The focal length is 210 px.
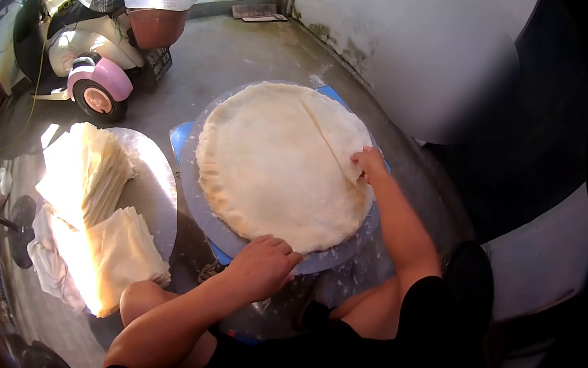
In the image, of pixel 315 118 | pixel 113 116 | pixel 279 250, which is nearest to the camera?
pixel 279 250

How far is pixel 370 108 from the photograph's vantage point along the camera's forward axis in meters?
1.391

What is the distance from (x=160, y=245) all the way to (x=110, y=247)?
139 millimetres

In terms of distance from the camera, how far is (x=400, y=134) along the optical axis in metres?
1.388

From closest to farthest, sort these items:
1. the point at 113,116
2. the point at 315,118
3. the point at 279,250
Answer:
the point at 279,250
the point at 315,118
the point at 113,116

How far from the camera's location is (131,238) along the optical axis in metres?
0.341

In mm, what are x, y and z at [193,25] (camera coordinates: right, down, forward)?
(-783, -1258, 1219)

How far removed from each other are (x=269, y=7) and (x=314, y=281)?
7.581 feet

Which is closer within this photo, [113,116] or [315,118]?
[315,118]

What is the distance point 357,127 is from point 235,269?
0.563 metres

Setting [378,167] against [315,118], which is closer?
[378,167]

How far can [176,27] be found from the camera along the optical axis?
60.5 cm

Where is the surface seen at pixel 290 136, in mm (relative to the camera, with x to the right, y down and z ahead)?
(-9, -131, 581)

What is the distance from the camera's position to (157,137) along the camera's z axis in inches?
33.80

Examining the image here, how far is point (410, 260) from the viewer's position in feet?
1.047

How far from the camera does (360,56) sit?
55.33 inches

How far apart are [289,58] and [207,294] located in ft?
5.105

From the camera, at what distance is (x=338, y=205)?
54.0 centimetres

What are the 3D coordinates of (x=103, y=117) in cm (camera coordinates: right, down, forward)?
(-97.3, -32.6, 73.0)

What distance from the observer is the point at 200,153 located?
0.478m

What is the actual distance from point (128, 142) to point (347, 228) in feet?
2.310

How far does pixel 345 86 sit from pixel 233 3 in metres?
1.331
